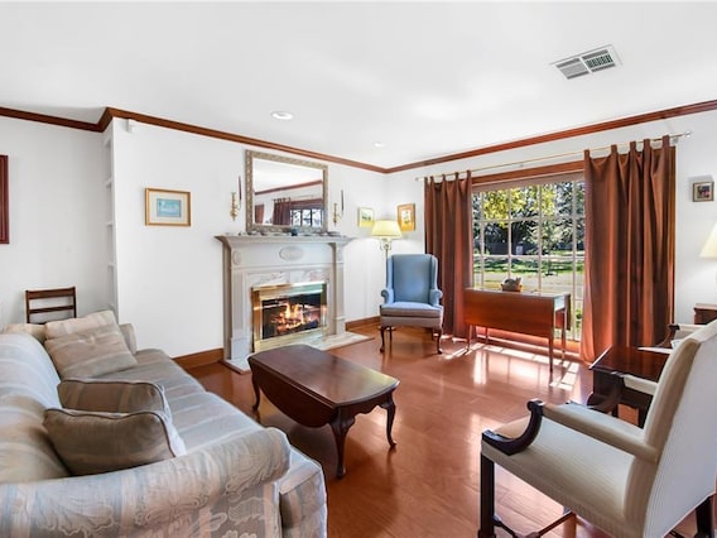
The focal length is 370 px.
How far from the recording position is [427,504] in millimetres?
1712

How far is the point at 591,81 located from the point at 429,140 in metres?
1.76

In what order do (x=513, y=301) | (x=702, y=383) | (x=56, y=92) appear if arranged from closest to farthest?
(x=702, y=383), (x=56, y=92), (x=513, y=301)

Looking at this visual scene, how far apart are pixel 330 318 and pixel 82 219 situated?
9.15 ft

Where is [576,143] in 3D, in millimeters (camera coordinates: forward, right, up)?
(3691, 2238, 1288)

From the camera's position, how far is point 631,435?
1.05 m

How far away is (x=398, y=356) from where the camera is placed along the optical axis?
3952 mm

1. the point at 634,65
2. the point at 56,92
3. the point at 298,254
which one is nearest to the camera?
the point at 634,65

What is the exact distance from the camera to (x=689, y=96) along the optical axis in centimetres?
283

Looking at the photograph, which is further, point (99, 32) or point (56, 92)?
point (56, 92)

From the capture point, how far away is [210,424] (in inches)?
66.3

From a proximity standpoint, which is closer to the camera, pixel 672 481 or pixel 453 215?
pixel 672 481

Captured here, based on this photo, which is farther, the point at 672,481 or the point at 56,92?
the point at 56,92

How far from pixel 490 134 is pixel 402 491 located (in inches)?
136

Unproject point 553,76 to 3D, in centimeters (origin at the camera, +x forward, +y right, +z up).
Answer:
(251, 136, 134)

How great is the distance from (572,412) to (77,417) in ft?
4.85

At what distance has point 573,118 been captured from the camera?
131 inches

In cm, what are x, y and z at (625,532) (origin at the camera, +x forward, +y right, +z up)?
(102, 76, -75)

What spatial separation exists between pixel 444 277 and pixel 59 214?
4.09 metres

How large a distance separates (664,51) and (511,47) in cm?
95

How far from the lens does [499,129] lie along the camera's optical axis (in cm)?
367

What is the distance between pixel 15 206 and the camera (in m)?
3.23

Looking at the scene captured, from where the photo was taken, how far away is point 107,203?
11.9ft
